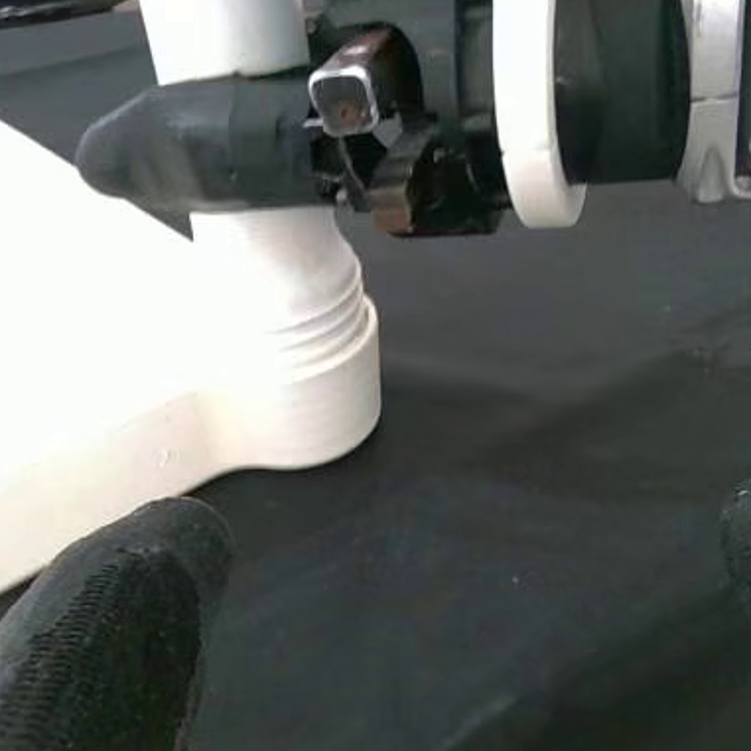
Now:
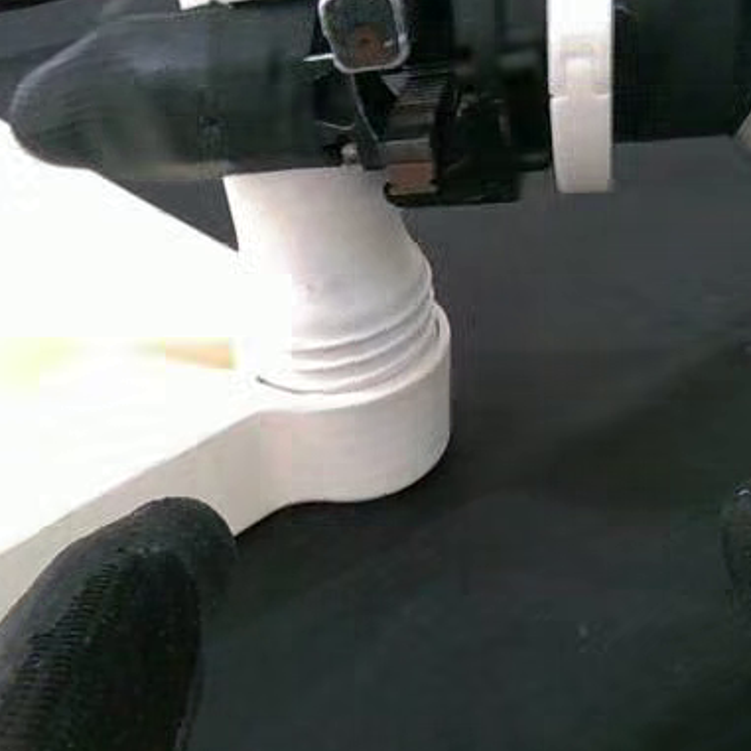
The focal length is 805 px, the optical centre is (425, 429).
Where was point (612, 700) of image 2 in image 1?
[524, 642]
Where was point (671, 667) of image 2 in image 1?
[580, 617]
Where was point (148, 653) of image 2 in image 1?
on the gripper
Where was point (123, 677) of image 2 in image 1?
on the gripper
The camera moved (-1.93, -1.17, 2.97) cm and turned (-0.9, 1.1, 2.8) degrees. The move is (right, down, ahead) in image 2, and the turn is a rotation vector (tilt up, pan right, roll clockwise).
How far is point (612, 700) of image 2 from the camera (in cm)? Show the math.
In image 1: (524, 642)
Lens distortion: small
Corrected for the turn = (524, 642) rotated by (0.9, -1.1, -2.8) degrees = (518, 623)
Parallax in x = 518 - 612 = -94 px
Pixels from centre = 518 - 425 = 93 px
Depth = (focal length * move right - pixels from centre * move ahead) / parallax = (805 * (-1.93) - 93 * 2.97) / (-94) = (-1553.65 - 276.21) / (-94) = -1829.86 / (-94) = 19.5 cm
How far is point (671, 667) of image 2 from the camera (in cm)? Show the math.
In image 1: (580, 617)
Lens distortion: small
Corrected for the turn = (580, 617) rotated by (0.9, -1.1, -2.8) degrees = (572, 596)
Parallax in x = 572 - 671 = -99 px
Pixels from centre = 572 - 425 = 147 px
Depth = (focal length * move right - pixels from centre * move ahead) / parallax = (805 * (-1.93) - 147 * 2.97) / (-99) = (-1553.65 - 436.59) / (-99) = -1990.24 / (-99) = 20.1 cm
